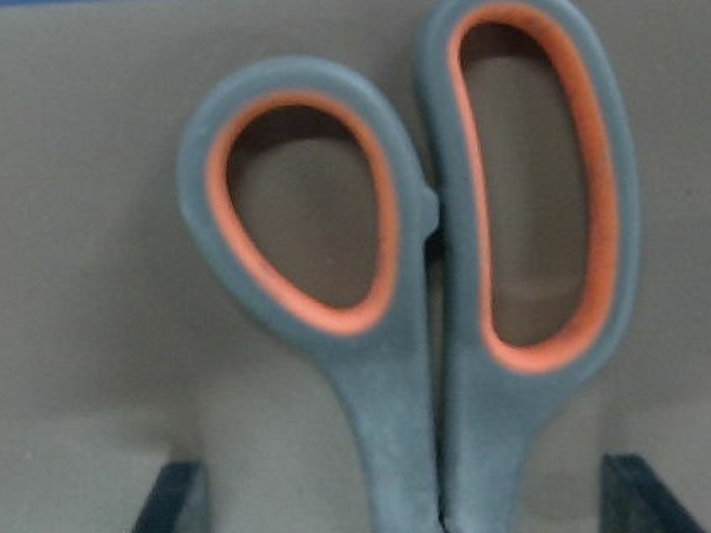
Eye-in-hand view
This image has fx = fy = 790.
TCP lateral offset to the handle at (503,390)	1.8 cm right
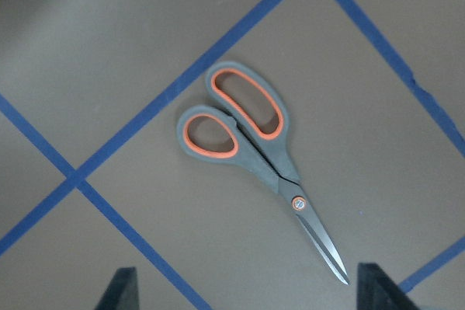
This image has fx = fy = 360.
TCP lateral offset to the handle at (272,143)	2.8 cm right
